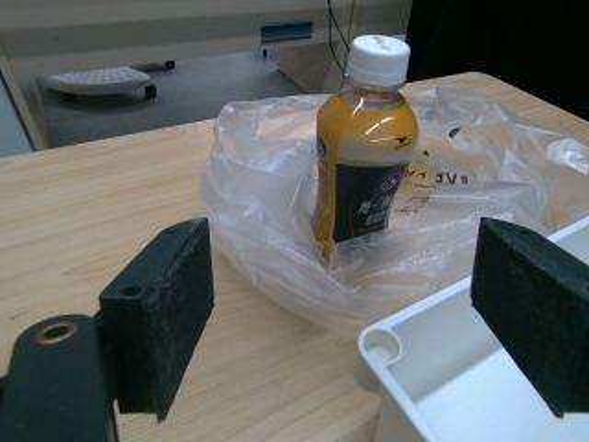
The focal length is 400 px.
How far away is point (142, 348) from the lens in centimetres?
6.9

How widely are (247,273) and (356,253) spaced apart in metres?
0.08

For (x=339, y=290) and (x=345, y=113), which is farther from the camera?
(x=345, y=113)

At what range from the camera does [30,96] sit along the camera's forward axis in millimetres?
1318

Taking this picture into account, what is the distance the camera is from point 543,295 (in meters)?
0.07

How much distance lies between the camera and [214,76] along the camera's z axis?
2.01m

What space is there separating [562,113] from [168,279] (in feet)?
2.09

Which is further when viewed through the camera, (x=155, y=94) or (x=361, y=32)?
(x=155, y=94)

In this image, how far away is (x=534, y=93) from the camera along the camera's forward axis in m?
1.38

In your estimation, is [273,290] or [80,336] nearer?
[80,336]

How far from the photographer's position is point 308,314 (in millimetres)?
238

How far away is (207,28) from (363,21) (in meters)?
0.64

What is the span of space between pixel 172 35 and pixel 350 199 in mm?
1289

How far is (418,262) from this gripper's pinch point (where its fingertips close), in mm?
93

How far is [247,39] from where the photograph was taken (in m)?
1.42

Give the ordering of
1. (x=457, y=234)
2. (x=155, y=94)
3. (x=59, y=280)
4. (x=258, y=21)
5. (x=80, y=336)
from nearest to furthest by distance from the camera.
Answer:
1. (x=80, y=336)
2. (x=457, y=234)
3. (x=59, y=280)
4. (x=258, y=21)
5. (x=155, y=94)

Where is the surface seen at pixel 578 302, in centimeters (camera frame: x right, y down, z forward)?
(4.9, 1.4, 6.7)

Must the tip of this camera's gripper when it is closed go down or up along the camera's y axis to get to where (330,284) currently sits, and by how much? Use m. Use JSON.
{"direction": "down", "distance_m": 0.021}

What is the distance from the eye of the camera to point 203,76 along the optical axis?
6.558 ft

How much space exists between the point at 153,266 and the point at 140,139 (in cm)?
39.3

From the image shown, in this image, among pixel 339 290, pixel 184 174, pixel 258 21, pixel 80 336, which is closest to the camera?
pixel 80 336

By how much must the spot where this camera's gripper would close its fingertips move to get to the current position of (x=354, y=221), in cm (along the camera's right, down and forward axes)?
(2.5, -0.7, 13.0)

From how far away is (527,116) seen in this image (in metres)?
0.53

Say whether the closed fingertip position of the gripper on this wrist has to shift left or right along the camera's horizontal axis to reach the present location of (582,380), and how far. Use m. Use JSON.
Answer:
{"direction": "right", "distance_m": 0.039}

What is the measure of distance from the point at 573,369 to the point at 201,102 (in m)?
1.87

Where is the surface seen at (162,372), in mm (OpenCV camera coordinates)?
(-24, 27, 72)

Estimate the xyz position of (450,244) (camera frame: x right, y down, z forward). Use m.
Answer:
(0.078, 0.012, 0.200)
